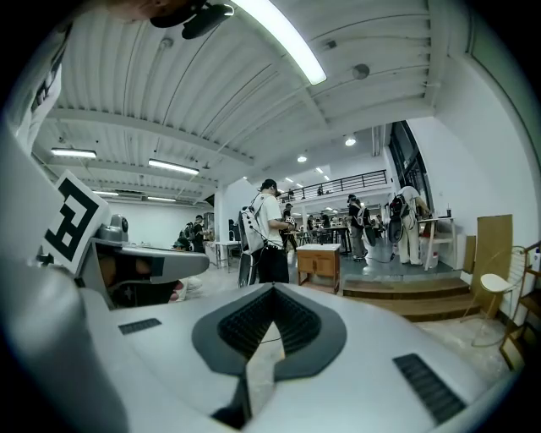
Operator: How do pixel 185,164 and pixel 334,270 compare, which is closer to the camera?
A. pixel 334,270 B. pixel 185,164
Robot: A. pixel 334,270
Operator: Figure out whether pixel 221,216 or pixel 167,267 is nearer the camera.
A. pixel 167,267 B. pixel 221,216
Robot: A. pixel 167,267
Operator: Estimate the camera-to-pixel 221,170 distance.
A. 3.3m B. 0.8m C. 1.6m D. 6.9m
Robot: A. 3.3m
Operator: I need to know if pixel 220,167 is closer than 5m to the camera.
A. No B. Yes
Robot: B. Yes
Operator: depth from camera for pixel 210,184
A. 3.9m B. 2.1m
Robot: A. 3.9m
